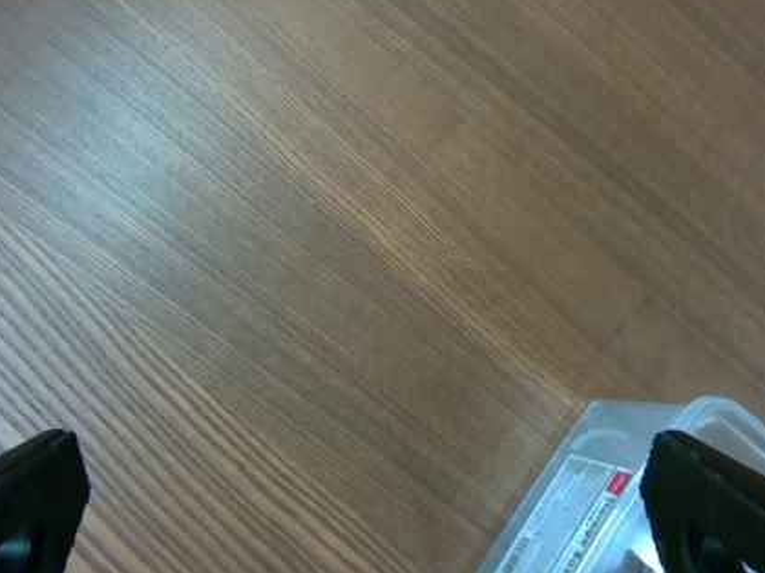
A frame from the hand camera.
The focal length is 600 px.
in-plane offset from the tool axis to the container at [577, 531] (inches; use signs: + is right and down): (3.8, 6.5)
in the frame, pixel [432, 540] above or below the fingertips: below
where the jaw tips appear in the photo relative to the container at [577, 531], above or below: above
